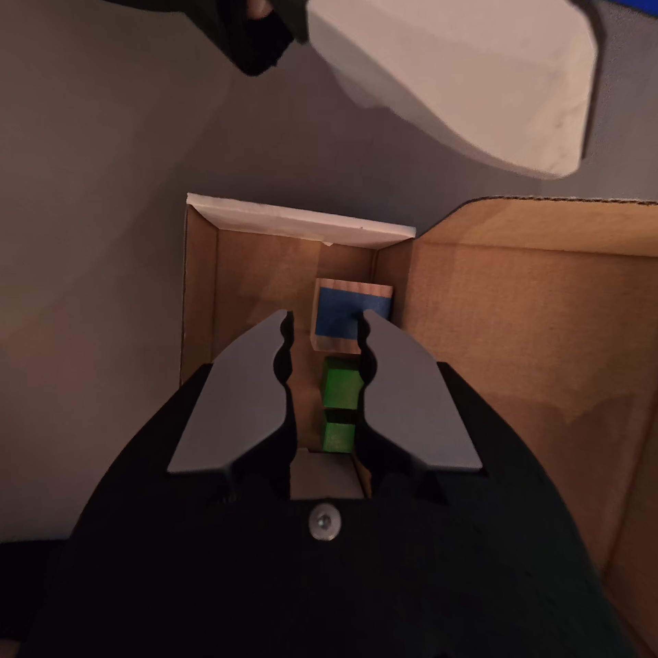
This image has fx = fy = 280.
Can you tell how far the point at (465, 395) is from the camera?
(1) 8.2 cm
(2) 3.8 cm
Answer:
1
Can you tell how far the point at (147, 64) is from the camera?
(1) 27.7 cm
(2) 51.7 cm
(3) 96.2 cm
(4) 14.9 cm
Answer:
4
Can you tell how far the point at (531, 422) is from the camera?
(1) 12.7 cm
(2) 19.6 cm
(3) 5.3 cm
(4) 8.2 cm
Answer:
1
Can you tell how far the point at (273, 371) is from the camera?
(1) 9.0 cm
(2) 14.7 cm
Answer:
1
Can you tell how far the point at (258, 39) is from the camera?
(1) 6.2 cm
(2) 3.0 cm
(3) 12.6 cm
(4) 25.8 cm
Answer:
1
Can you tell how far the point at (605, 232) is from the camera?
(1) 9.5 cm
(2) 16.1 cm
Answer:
1
